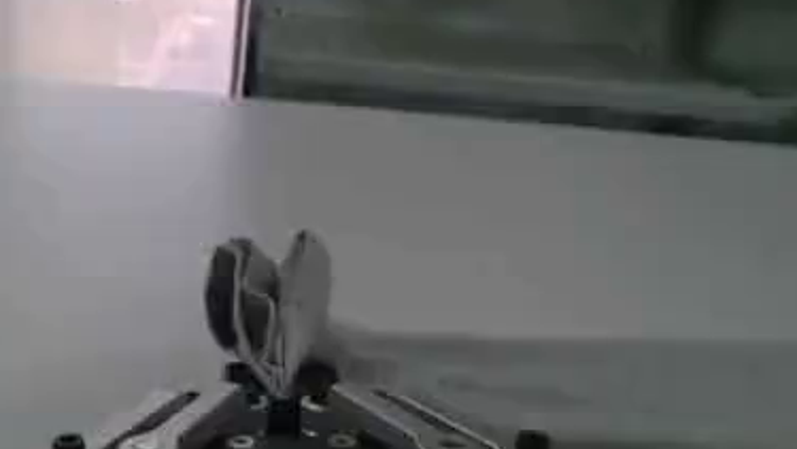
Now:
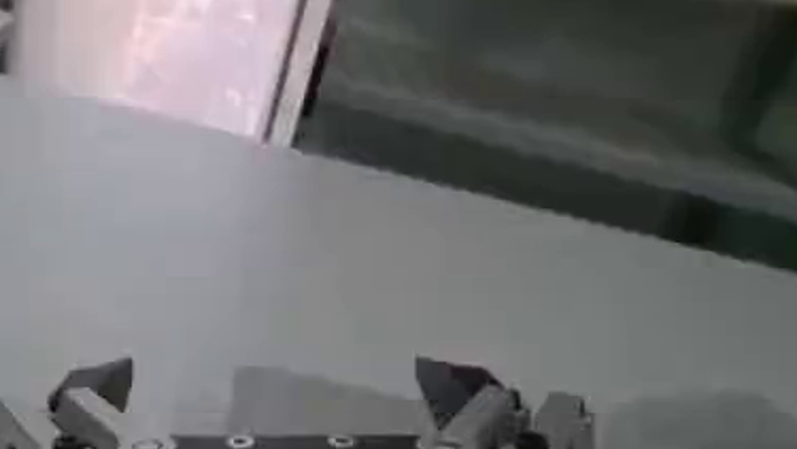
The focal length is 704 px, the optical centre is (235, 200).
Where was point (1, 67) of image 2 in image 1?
out of view
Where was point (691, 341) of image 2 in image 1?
[593, 195]
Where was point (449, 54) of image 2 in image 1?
[395, 22]
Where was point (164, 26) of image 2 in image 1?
[119, 44]
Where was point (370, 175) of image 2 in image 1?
[280, 106]
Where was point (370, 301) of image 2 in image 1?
[256, 191]
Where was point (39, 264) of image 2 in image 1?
out of view
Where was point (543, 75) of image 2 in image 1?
[490, 28]
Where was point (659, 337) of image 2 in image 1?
[559, 194]
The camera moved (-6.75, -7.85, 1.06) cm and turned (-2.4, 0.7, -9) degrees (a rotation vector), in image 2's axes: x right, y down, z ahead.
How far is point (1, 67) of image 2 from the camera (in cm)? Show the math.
Same point in image 1: out of view, so can't triangulate
Depth ≈ 177.9 cm
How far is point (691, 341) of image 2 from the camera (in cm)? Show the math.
Same point in image 1: (593, 195)
Lens distortion: small
Corrected for the turn = (593, 195) rotated by (2.4, -0.7, 9) degrees = (581, 221)
Disparity in y = 221 - 341 = -120 px
Pixels from centre = 221 - 200 = 21 px
Depth = (focal length * move down - pixels from centre * move ahead) / disparity = (704 * (-7.85) - 21 * 1.06) / (-120) = (-5526.4 - 22.26) / (-120) = -5548.66 / (-120) = 46.2 cm
